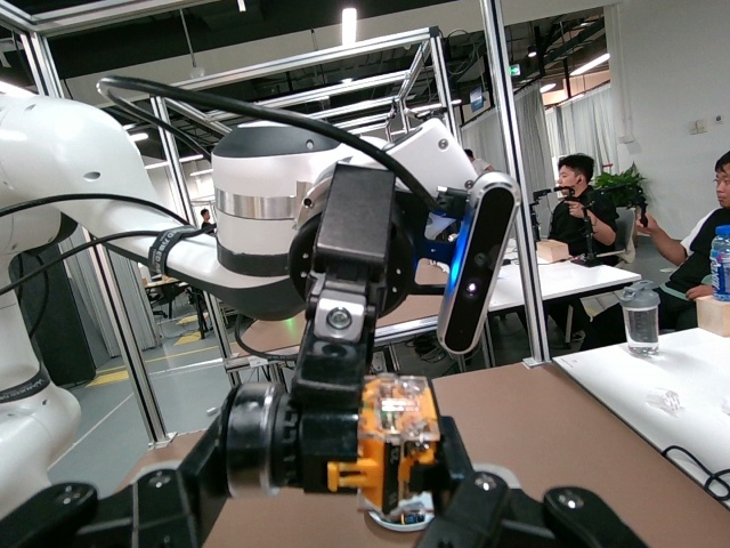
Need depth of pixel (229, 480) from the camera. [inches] 5.0 in
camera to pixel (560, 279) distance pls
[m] 2.162 m
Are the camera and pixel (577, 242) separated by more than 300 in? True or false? false
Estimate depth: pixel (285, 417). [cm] 13.0 cm
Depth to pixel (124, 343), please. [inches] 51.8 in
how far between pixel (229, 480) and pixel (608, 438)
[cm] 98.1 cm
